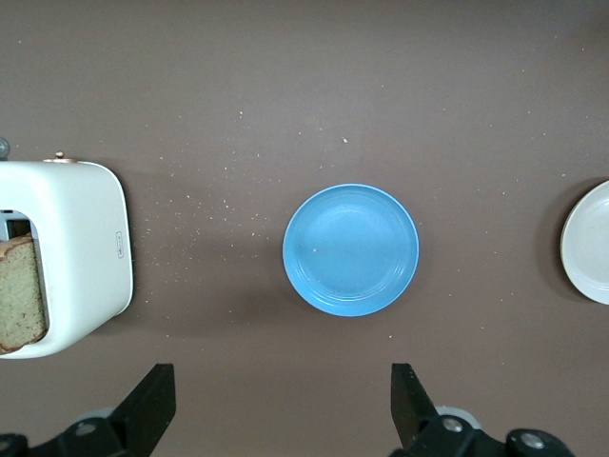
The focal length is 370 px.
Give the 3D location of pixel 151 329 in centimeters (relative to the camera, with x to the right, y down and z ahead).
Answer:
(-24.7, 15.4, 58.1)

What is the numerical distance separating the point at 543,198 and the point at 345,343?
37.4 cm

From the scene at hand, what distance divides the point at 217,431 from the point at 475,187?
1.867ft

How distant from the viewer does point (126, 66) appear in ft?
1.700

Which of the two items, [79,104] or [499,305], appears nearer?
[79,104]

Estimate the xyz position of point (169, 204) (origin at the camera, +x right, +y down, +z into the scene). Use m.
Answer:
(-0.206, -0.042, 0.550)

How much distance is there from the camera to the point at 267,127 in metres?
0.533

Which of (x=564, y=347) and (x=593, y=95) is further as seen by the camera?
(x=564, y=347)

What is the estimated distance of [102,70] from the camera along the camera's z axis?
51.9 cm

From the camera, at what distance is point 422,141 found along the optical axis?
537 millimetres

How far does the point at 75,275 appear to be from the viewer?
418mm

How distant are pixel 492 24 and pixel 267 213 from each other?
16.34 inches

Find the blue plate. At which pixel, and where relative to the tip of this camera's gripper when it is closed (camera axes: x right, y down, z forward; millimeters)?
(350, 249), offset (75, -36, 391)

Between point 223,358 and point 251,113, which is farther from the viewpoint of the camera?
point 223,358

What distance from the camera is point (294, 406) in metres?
0.603

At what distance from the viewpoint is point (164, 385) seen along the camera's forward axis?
0.139 meters

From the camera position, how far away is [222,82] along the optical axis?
20.57 inches

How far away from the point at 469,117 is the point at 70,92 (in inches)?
22.63
